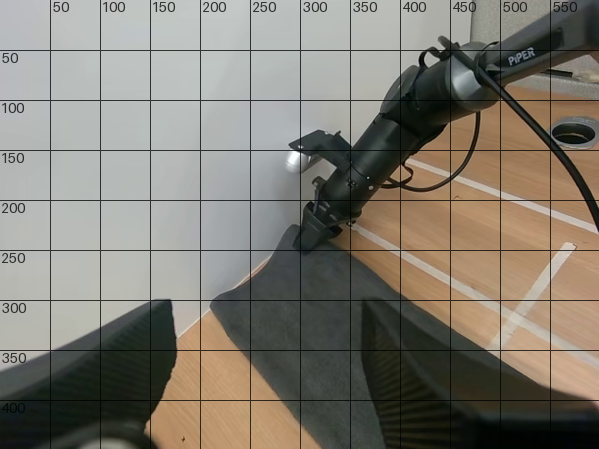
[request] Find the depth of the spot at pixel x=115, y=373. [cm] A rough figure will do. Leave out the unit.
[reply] 9
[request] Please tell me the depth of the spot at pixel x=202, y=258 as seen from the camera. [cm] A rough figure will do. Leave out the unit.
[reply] 46
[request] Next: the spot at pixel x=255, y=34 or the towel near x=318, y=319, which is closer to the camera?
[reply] spot at pixel x=255, y=34
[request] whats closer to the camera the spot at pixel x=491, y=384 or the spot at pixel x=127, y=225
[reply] spot at pixel x=491, y=384
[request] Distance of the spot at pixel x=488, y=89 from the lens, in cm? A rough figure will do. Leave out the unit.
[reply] 32
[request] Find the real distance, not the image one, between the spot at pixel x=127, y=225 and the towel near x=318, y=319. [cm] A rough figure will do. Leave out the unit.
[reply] 24
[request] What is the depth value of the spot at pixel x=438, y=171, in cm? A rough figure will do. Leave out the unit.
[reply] 58
